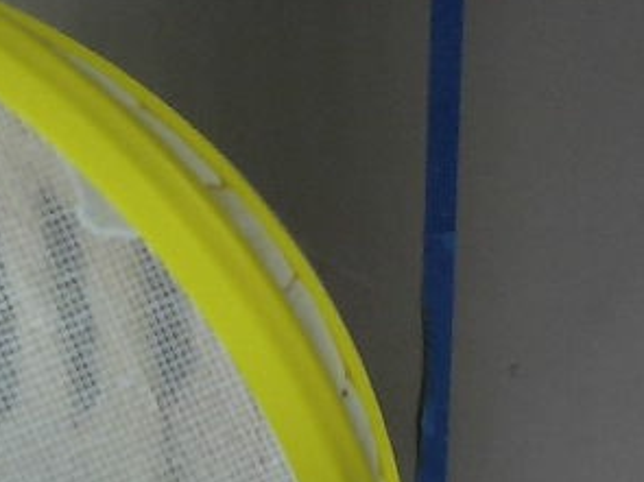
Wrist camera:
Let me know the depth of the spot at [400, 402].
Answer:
Its depth is about 32.0 centimetres.
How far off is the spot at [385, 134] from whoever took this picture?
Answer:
It's 31.5 centimetres away.
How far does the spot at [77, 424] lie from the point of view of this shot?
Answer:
Its depth is about 16.5 centimetres.
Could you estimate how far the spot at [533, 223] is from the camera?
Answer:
About 31.6 centimetres.
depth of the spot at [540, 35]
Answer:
It's roughly 31.3 centimetres from the lens.
